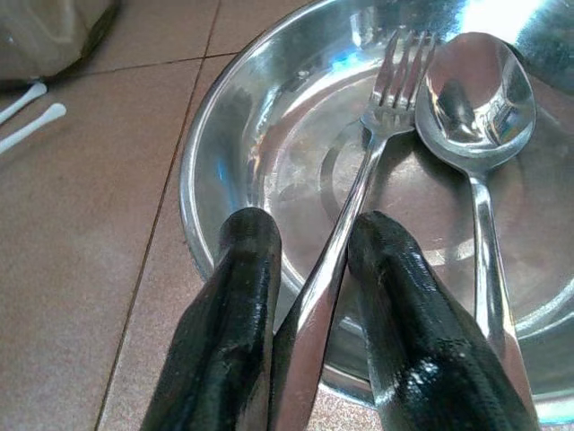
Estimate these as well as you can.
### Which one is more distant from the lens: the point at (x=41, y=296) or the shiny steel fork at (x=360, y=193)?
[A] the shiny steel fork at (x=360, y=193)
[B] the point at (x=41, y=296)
[B]

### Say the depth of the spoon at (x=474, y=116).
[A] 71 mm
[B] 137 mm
[B]

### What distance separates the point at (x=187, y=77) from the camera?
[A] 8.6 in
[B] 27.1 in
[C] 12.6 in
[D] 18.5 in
[A]

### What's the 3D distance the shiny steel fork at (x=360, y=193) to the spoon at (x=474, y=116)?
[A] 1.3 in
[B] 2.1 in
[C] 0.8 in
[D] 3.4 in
[B]

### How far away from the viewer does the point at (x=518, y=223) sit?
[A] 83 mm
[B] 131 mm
[B]

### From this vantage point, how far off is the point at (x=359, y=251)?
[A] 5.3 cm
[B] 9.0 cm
[B]

